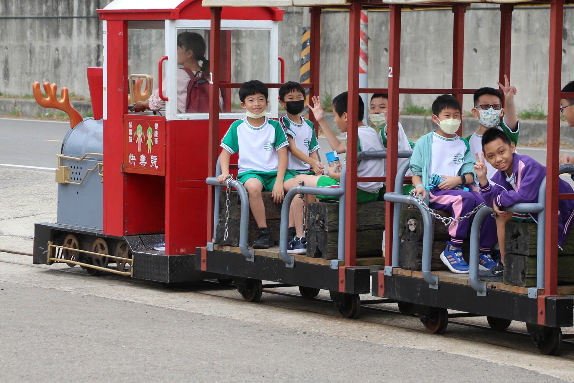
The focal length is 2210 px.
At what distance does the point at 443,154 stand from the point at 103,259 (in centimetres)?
489

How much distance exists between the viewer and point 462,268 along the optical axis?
14.2 meters

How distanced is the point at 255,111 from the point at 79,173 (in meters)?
2.92

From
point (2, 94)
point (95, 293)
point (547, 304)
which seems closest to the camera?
point (547, 304)

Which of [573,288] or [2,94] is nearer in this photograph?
[573,288]

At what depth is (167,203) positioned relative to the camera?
1741cm

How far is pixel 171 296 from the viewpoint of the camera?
1699 cm

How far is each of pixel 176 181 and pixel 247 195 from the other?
1.32 m

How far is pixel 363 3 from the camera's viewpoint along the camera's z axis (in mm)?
15575

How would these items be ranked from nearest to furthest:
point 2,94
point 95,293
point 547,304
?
point 547,304 → point 95,293 → point 2,94

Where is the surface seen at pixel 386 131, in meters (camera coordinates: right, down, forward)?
(0.68, -0.41, 15.07)

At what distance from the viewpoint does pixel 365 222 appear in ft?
50.4

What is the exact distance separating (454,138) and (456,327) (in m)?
1.34

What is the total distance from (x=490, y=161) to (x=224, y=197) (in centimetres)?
373

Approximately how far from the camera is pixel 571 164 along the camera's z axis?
44.8 feet

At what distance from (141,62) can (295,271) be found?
3.66 m

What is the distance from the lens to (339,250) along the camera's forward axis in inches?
597

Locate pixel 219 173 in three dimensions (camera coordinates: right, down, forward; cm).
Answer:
(-52, -14, 1700)

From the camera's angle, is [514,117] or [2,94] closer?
[514,117]

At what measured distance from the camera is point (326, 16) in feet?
155

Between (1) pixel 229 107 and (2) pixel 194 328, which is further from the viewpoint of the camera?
(1) pixel 229 107

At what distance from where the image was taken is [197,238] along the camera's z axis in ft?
58.1

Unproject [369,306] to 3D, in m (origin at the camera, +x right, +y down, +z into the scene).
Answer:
(0.62, 0.86, 16.57)
